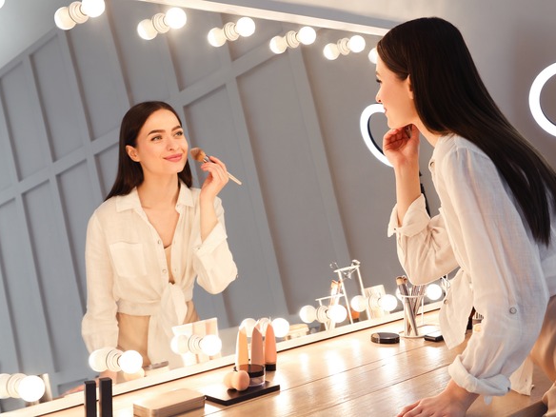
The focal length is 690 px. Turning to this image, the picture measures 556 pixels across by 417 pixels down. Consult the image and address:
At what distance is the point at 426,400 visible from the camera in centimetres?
112

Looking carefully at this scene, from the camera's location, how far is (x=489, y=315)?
1.02 m

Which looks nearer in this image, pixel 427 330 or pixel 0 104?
pixel 0 104

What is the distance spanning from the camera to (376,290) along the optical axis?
2.10 m

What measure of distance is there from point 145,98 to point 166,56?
133mm

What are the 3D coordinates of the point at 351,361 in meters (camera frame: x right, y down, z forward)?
(0.18, 0.37, 1.67)

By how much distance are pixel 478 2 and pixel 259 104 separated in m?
1.18

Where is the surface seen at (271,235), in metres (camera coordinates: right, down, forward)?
(-0.02, 0.07, 1.84)

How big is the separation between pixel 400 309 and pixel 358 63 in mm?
791

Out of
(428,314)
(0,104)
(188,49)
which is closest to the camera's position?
(0,104)

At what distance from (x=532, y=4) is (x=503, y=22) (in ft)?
0.82

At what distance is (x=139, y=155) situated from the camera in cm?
159

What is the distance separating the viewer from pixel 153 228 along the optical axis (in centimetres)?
161

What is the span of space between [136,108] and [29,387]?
0.65 metres

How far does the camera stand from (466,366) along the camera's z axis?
106 centimetres

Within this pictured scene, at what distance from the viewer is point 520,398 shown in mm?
1283

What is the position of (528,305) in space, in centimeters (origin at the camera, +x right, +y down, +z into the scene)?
(38, 14, 102)

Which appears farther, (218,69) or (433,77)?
(218,69)

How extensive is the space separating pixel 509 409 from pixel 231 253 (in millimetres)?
783

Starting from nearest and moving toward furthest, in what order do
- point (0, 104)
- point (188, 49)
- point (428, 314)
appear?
point (0, 104)
point (188, 49)
point (428, 314)

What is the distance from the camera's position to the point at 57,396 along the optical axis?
58.4 inches

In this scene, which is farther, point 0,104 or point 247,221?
point 247,221

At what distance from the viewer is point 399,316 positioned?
7.00ft
